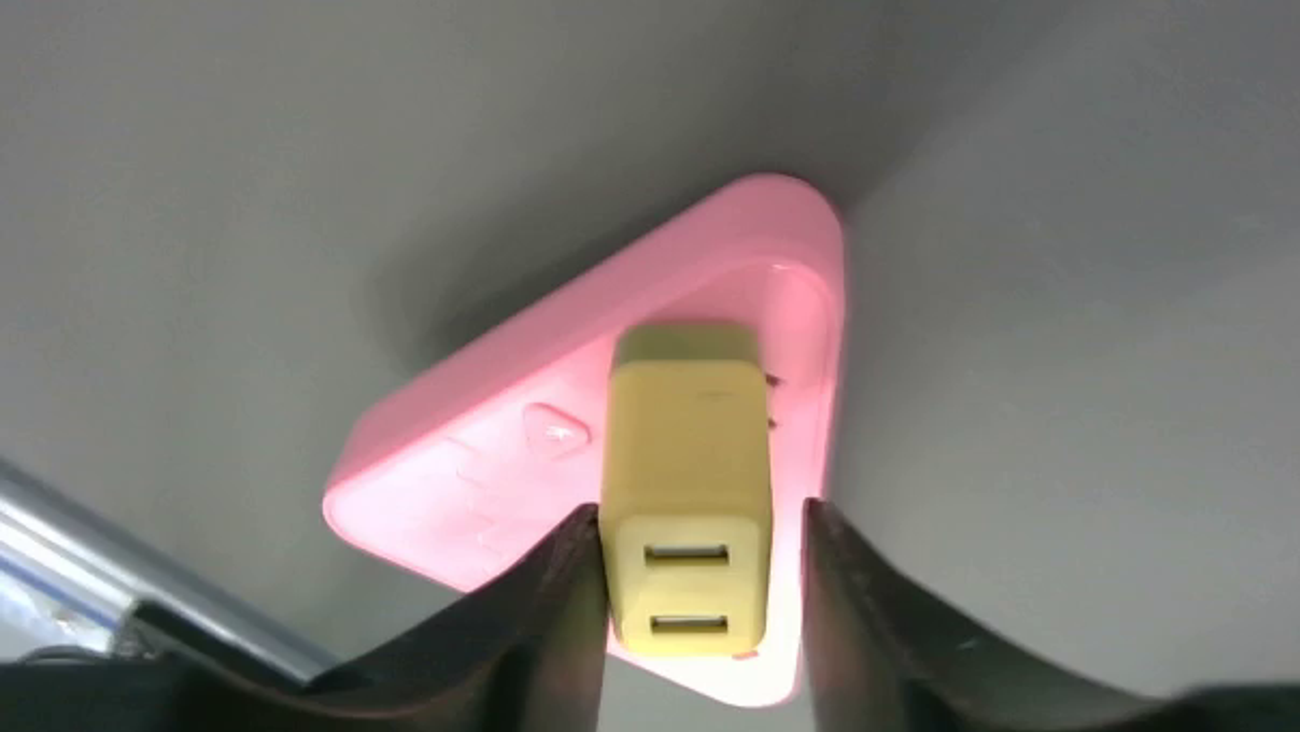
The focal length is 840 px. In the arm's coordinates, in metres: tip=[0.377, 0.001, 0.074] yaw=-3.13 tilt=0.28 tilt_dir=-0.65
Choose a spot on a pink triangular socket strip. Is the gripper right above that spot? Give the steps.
Pink triangular socket strip: pixel (461, 466)
Where the gripper would land: (705, 520)
Error right in the image ~ -0.054 m
Error up in the image ~ -0.008 m (measured in the arm's xy plane; from this camera angle, the point appears above the landing spot)
Image right, in the arm's axes = (cos(yaw), sin(yaw)) = (cos(-3.13), sin(-3.13)) = (-1.000, -0.012)
Image up, in the arm's axes = (-sin(yaw), cos(yaw)) = (0.012, -1.000)
Move = error right * image right + error up * image up = -0.054 * (-1.000, -0.012) + (-0.008) * (0.012, -1.000) = (0.054, 0.009) m
New position = tip + move = (0.377, 0.001) + (0.054, 0.009) = (0.431, 0.010) m
Distance to move = sqrt(0.054**2 + 0.009**2) = 0.055 m
Lined up (within 0.02 m)? 0.055 >= 0.02, so no
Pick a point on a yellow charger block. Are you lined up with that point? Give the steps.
Yellow charger block: pixel (685, 519)
Where the gripper would land: (705, 520)
Error right in the image ~ 0.002 m
Error up in the image ~ 0.020 m
Image right, in the arm's axes = (cos(yaw), sin(yaw)) = (cos(-3.13), sin(-3.13)) = (-1.000, -0.012)
Image up, in the arm's axes = (-sin(yaw), cos(yaw)) = (0.012, -1.000)
Move = error right * image right + error up * image up = 0.002 * (-1.000, -0.012) + 0.020 * (0.012, -1.000) = (-0.002, -0.020) m
New position = tip + move = (0.377, 0.001) + (-0.002, -0.020) = (0.375, -0.019) m
Distance to move = sqrt((-0.002)**2 + (-0.020)**2) = 0.02010 m
Lined up (within 0.02 m)? 0.02010 >= 0.02, so no
